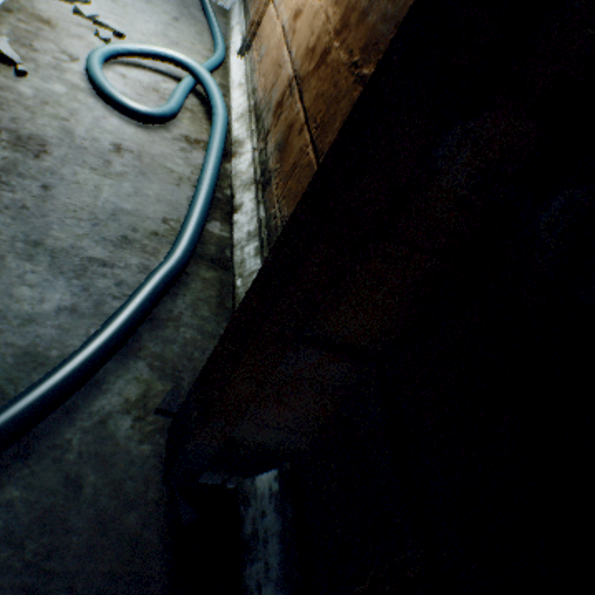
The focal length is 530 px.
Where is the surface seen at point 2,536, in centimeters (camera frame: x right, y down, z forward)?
(-67, 54, 121)

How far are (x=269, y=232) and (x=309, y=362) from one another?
3.66 ft

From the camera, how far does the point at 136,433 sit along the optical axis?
1539 millimetres

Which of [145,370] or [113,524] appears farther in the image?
[145,370]

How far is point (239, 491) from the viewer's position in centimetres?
153

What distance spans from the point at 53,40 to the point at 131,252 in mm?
1892

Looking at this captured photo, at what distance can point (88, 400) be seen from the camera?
5.04 ft

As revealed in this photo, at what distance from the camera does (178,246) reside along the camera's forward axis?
2072 millimetres

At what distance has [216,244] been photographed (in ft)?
7.72

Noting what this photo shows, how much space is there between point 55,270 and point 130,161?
2.94 ft

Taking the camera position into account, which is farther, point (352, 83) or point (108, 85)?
point (108, 85)

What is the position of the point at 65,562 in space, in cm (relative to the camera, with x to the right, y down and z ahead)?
(-54, 60, 124)

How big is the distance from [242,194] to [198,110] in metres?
1.01

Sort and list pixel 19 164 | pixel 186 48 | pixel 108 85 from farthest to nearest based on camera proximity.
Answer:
pixel 186 48, pixel 108 85, pixel 19 164

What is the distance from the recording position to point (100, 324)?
1.74m

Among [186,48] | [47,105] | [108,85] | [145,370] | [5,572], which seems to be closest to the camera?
[5,572]

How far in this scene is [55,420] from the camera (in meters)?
1.45

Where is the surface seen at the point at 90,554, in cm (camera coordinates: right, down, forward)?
(-49, 60, 127)

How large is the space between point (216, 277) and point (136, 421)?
78 cm

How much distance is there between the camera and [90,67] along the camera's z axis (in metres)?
2.82

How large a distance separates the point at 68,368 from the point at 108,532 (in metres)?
0.44

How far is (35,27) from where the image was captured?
9.99 ft

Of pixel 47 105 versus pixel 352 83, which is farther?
pixel 47 105
